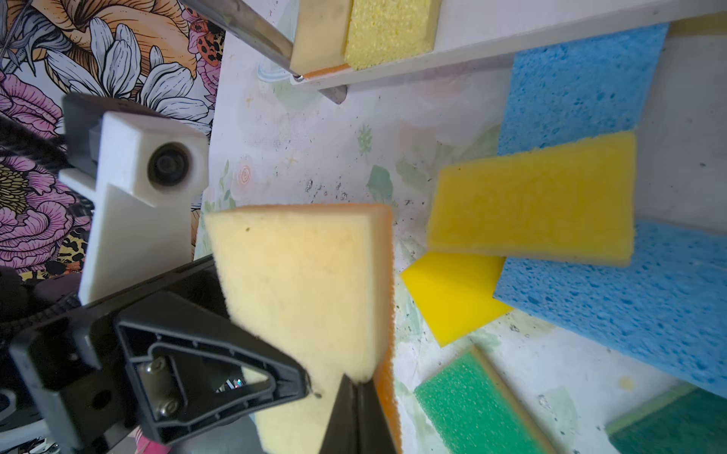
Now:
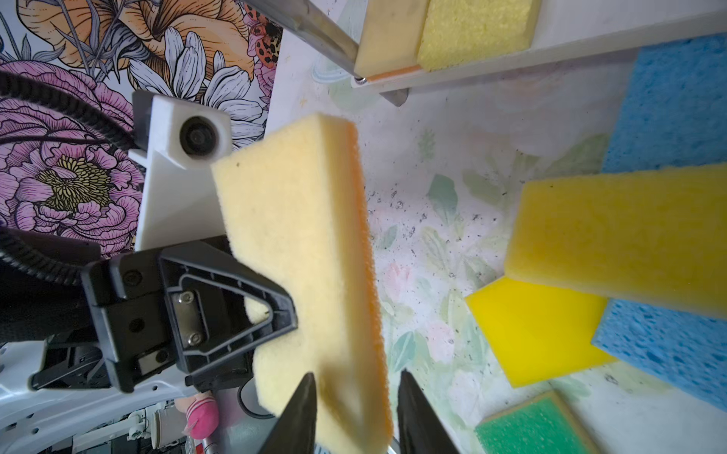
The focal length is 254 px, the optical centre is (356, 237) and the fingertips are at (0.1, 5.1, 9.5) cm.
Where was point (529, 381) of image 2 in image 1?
[452, 339]
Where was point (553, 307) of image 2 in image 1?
[466, 272]
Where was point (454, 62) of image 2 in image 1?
[375, 62]
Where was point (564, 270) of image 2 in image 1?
[469, 237]
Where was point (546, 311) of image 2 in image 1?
[462, 276]
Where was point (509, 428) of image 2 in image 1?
[440, 384]
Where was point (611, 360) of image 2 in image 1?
[509, 310]
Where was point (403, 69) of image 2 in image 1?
[334, 68]
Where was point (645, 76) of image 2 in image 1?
[520, 77]
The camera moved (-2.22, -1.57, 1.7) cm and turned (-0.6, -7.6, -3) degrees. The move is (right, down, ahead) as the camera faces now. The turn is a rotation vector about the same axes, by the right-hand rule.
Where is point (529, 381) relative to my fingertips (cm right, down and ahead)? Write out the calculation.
Same point in image 1: (452, 339)
Lens distortion: small
Without the rotation = (452, 339) rotated by (0.6, 7.6, 3) degrees = (486, 348)
Parallax in x = 486 - 529 = -43 px
Pixels from centre = 486 - 356 = 130 px
Depth = (focal length * move right - pixels from centre * move ahead) / parallax = (254 * (-2.22) - 130 * 1.7) / (-43) = (-563.88 - 221) / (-43) = -784.88 / (-43) = 18.3 cm
Right of the camera ~ 12.4 cm
Down from the camera ~ 9.7 cm
Offset = (right, down, depth) - fingertips = (12.4, 9.7, 18.3) - (0.1, 5.1, 9.5) = (12.3, 4.6, 8.8) cm
Is that point where the fingertips would close? no
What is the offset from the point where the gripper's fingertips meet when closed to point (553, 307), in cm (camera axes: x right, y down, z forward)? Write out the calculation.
Same point in image 1: (466, 272)
Lens distortion: small
Without the rotation = (466, 272) rotated by (0.6, 7.6, 3) degrees = (506, 279)
Parallax in x = 506 - 553 = -47 px
Pixels from centre = 506 - 356 = 150 px
Depth = (focal length * move right - pixels from centre * move ahead) / parallax = (254 * (-2.22) - 150 * 1.7) / (-47) = (-563.88 - 255) / (-47) = -818.88 / (-47) = 17.4 cm
Right of the camera ~ 13.5 cm
Down from the camera ~ 4.5 cm
Offset = (right, down, depth) - fingertips = (13.5, 4.5, 17.4) - (0.1, 5.1, 9.5) = (13.4, -0.6, 7.9) cm
Is that point where the fingertips would close? no
